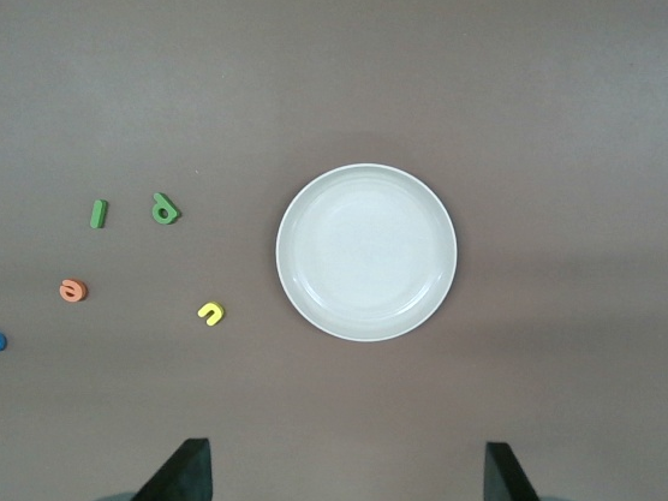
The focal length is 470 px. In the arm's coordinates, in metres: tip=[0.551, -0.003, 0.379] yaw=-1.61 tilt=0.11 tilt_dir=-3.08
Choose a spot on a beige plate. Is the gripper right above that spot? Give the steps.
Beige plate: pixel (368, 251)
Spot straight below the gripper: (365, 261)
Gap right in the picture ≈ 0.004 m
Gap up in the picture ≈ 0.012 m
Picture right, in the arm's axes = (cos(yaw), sin(yaw)) = (cos(-1.61), sin(-1.61)) = (-0.039, -0.999)
Picture up, in the arm's axes = (-sin(yaw), cos(yaw)) = (0.999, -0.039)
Move = gap right * picture right + gap up * picture up = 0.004 * (-0.039, -0.999) + 0.012 * (0.999, -0.039) = (0.012, -0.004) m
New position = tip + move = (0.551, -0.003) + (0.012, -0.004) = (0.563, -0.007) m
Distance to move = sqrt(0.012^2 + (-0.004)^2) = 0.013 m
Lined up (within 0.02 m)? 0.013 < 0.02, so yes
